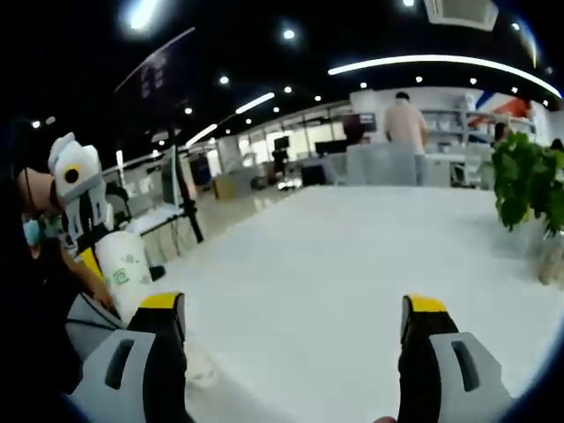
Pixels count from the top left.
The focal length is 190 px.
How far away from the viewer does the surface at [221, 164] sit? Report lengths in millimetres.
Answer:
5425 mm
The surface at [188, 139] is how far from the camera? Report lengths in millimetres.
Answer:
5238 mm
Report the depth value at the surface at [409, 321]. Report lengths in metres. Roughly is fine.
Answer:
0.07 m
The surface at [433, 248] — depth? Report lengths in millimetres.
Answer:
365 mm
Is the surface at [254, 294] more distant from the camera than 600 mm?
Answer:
no
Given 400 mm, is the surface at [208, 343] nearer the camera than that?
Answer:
yes
